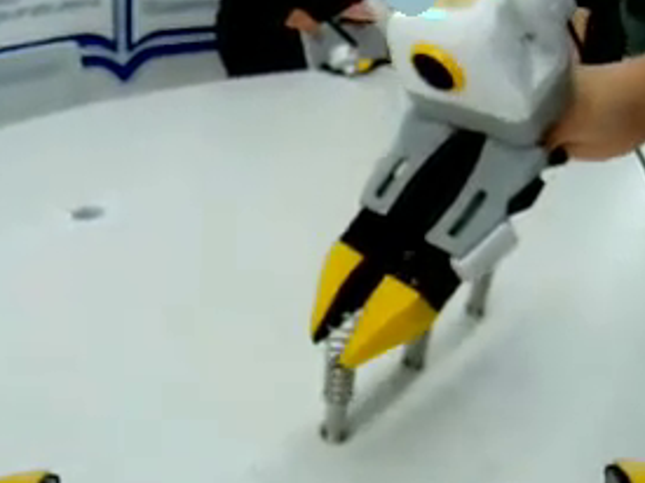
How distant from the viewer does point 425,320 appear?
218 mm

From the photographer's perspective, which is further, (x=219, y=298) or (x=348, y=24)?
(x=348, y=24)

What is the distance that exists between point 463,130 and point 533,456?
190 millimetres

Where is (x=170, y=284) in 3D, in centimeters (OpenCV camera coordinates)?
(-12.6, 3.6, 39.7)

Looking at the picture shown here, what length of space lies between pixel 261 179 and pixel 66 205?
24.2 cm

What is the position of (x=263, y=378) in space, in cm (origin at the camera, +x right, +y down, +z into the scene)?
(-3.7, 8.7, 30.8)

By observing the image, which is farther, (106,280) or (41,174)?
(41,174)

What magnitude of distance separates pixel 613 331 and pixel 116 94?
233.2 cm

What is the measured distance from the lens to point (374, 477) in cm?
24.4

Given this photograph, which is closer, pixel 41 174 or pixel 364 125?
pixel 41 174

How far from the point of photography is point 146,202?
537 mm

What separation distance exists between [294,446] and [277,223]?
0.28m

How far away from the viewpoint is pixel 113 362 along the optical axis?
0.31 meters

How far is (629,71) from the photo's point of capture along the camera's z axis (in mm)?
215

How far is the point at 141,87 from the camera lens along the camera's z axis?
7.448 ft

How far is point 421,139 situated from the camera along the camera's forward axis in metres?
0.25

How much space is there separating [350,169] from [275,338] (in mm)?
365

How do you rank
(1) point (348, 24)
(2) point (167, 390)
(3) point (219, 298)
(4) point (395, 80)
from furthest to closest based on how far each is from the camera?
1. (1) point (348, 24)
2. (4) point (395, 80)
3. (3) point (219, 298)
4. (2) point (167, 390)

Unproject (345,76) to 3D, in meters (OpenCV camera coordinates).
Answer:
(0.068, -0.480, 1.389)

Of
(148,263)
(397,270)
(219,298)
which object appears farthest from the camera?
(148,263)

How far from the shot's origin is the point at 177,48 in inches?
91.33

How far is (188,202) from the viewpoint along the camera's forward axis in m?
0.54

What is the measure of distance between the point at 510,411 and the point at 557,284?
0.18 meters
